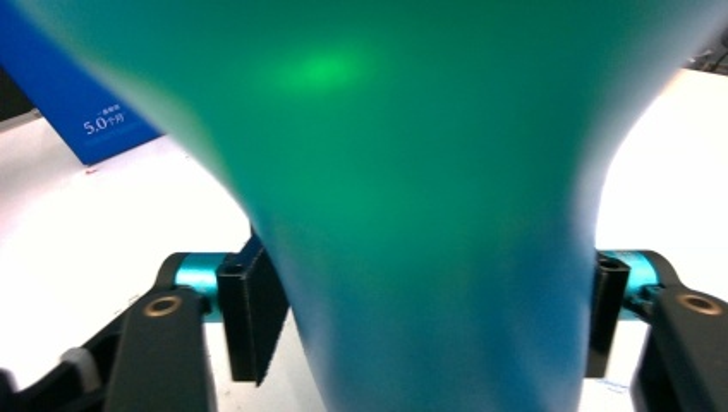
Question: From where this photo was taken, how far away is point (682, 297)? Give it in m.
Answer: 0.066 m

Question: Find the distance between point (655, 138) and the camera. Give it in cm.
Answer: 21.9 cm

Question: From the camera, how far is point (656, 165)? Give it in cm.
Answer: 20.3 cm

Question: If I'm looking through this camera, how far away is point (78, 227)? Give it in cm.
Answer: 26.1 cm

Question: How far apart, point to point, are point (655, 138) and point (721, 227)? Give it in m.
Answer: 0.073 m

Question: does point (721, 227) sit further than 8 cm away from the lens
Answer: yes

